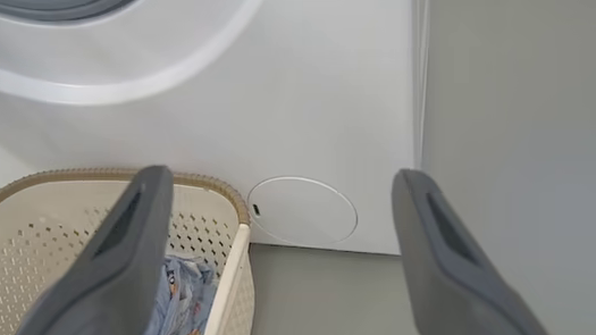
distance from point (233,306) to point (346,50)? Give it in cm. approximately 19.9 cm
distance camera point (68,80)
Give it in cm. approximately 48.2 cm
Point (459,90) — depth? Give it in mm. approximately 731 mm
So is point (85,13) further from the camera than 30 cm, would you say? yep
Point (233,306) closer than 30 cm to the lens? nope
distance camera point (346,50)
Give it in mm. approximately 384 mm
